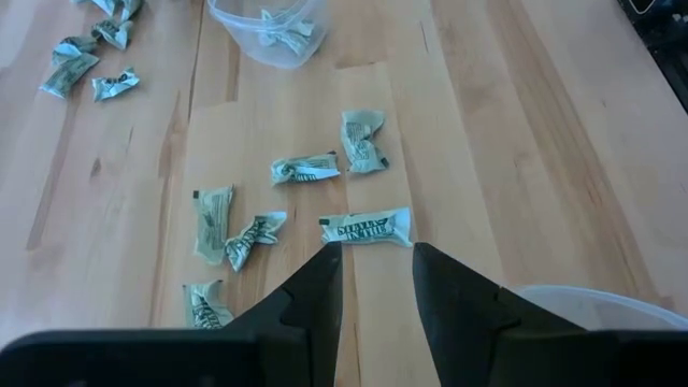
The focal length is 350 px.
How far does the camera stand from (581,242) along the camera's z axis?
228 millimetres

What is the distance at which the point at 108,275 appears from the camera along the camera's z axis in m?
0.259

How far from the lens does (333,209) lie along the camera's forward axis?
259 mm

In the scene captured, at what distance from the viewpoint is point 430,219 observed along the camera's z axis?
24.8 cm

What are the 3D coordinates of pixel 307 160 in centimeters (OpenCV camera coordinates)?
(-2.9, -2.7, 25.9)

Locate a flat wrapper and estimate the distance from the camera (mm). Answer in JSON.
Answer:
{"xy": [367, 227], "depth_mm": 230}

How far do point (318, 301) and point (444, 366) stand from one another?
37 mm

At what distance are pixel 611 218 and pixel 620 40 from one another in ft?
0.564

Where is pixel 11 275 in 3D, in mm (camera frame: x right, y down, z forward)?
(-263, 61, 270)

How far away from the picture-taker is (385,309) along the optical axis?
0.738ft

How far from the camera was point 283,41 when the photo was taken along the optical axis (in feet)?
0.958

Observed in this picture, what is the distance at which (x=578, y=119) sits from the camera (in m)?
0.268

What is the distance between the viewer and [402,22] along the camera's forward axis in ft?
1.120

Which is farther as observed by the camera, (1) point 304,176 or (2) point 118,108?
(2) point 118,108

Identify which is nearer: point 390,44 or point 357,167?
point 357,167

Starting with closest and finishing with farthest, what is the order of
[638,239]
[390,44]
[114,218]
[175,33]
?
[638,239], [114,218], [390,44], [175,33]

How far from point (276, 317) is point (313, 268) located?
0.98 inches

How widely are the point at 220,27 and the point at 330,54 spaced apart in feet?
0.442
